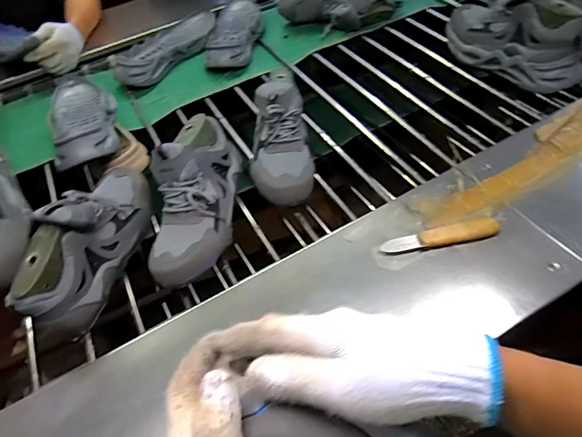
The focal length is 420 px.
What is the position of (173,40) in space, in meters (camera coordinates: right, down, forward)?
(-0.294, -0.442, 1.041)

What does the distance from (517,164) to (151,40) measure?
0.87 m

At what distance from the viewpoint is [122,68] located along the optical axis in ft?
3.09

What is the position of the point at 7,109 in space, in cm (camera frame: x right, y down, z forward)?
(-66.4, -25.4, 97.7)

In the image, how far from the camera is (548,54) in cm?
76.2

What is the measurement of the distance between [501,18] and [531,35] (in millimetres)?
83

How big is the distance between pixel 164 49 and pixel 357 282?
0.80 meters

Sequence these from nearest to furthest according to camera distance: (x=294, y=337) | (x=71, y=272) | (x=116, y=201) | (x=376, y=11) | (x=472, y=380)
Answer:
(x=472, y=380) → (x=294, y=337) → (x=71, y=272) → (x=116, y=201) → (x=376, y=11)

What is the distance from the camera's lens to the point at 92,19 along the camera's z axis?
3.732 ft

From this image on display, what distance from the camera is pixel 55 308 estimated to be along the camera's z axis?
0.53 m

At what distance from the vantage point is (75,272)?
0.55 meters

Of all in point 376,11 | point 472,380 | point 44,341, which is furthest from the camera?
point 376,11

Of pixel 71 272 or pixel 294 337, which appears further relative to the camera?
pixel 71 272

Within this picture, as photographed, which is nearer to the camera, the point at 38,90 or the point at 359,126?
the point at 359,126

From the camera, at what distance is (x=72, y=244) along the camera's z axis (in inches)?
21.54

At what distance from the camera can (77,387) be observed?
1.794ft

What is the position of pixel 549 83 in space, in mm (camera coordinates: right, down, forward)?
(484, -252, 783)

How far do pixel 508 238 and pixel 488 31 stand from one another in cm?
49.5

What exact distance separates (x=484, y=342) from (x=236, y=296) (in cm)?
35.4

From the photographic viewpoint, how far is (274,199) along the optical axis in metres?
0.66

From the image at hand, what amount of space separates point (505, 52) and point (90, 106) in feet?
2.75

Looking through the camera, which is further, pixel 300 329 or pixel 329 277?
pixel 329 277

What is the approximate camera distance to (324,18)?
1020 millimetres
